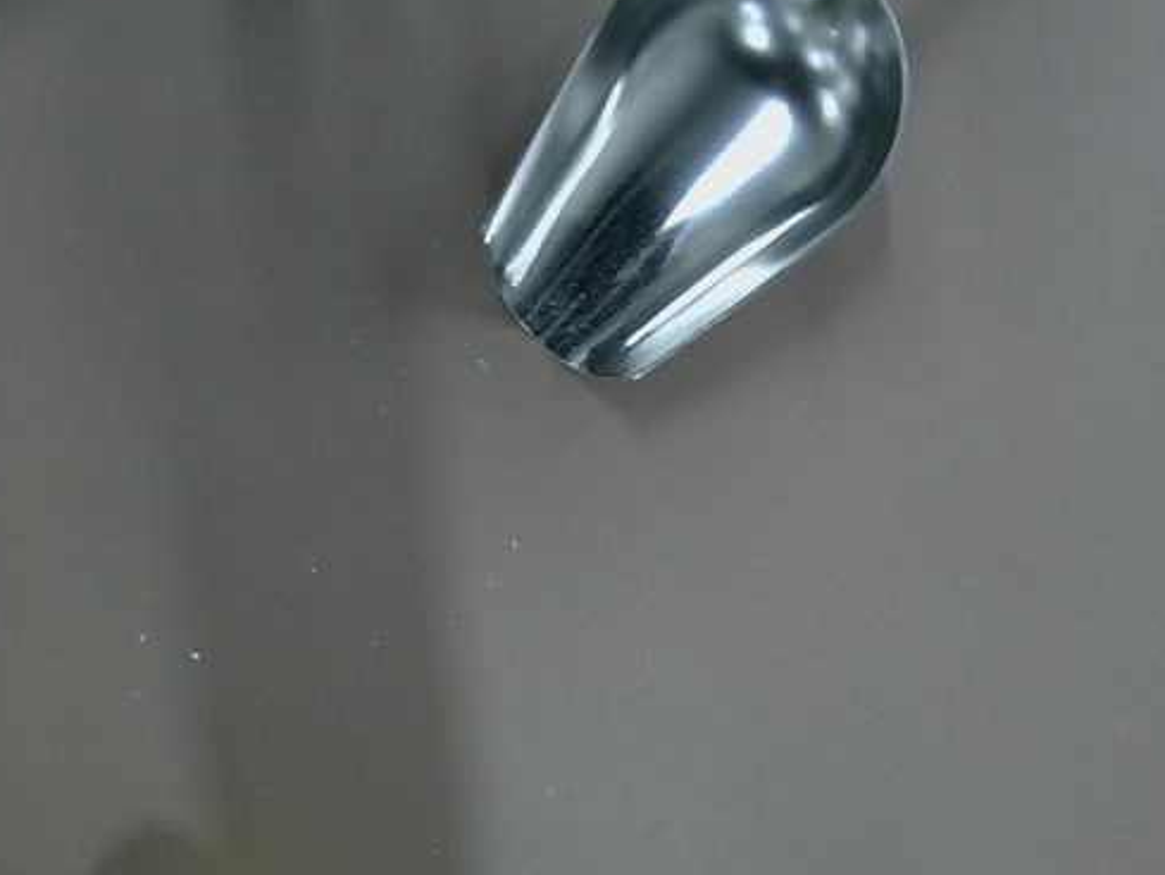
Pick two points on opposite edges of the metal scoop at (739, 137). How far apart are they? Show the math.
Physical span: about 9.6 cm
Endpoints: (594, 38), (846, 211)
Span in pixels = sqrt((846 - 594)^2 + (211 - 38)^2) = 306 px
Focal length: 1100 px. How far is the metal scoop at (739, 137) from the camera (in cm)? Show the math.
Distance from the camera = focal length * physical span / span in pixels = 1100 * 9.6 / 306 = 34.5 cm
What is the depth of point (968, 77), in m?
0.376
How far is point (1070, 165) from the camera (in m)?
0.377
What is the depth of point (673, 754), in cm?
38.9
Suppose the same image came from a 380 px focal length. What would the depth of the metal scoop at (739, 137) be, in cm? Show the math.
Distance from the camera = focal length * physical span / span in pixels = 380 * 9.6 / 306 = 11.9 cm
